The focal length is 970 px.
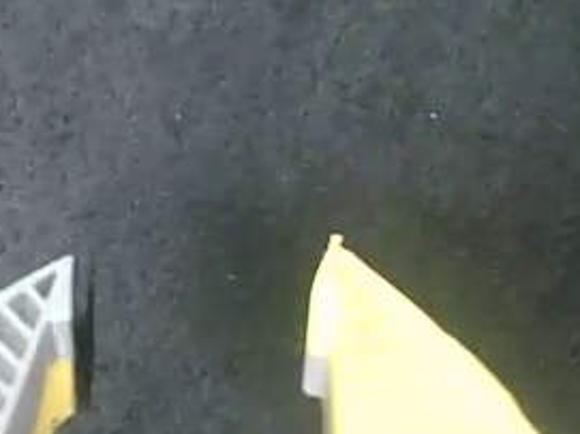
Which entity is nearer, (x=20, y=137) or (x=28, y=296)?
(x=28, y=296)

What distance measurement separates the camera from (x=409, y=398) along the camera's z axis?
0.344 ft

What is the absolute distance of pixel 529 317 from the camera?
162 mm

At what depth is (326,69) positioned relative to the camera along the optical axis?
152 mm

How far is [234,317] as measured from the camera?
0.156 m

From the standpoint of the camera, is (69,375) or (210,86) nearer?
(69,375)

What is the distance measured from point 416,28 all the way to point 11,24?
0.204 feet

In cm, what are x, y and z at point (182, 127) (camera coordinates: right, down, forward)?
(-1.6, -1.4, 15.0)

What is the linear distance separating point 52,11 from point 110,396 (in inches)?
2.43

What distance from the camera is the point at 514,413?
0.346 ft

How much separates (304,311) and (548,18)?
58 millimetres

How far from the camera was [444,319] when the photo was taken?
0.161m

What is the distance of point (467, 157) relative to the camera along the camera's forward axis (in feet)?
0.515

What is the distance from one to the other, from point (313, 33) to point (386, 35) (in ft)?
0.036

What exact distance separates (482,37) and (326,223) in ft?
0.122

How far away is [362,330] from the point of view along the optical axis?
0.117m

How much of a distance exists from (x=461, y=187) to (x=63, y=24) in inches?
2.63

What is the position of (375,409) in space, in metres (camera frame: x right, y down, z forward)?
(0.008, 0.019, 0.103)

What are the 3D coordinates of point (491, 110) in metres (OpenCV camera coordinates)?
(0.031, -0.017, 0.156)

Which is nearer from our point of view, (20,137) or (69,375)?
(69,375)

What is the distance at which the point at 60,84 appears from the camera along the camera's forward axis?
0.481 ft
